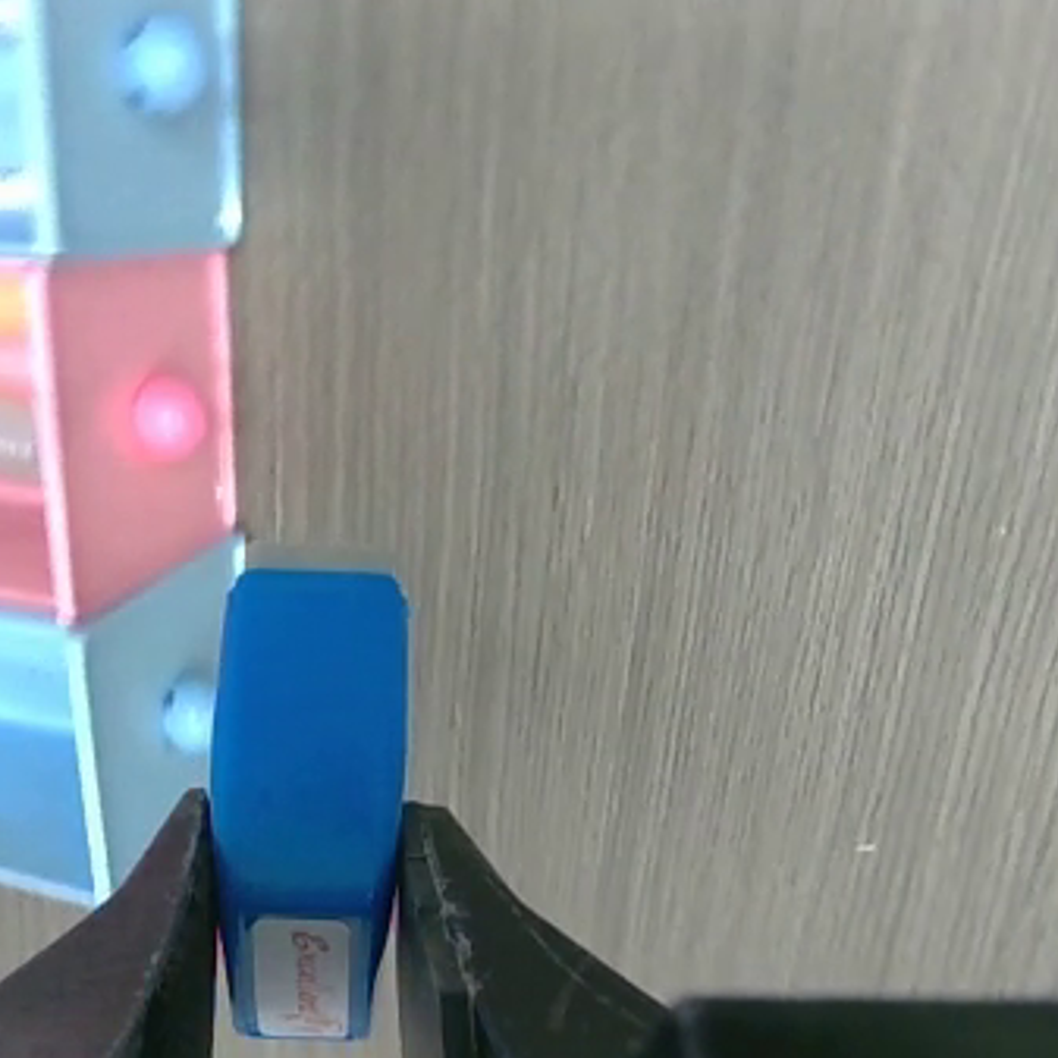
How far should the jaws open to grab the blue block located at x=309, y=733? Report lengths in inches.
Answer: 0.8
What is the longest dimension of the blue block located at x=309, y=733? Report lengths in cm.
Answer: 5.5
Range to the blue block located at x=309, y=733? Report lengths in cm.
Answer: 12.9
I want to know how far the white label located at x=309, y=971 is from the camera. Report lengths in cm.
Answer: 13.6
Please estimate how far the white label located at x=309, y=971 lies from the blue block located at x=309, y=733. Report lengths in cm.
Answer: 2.7
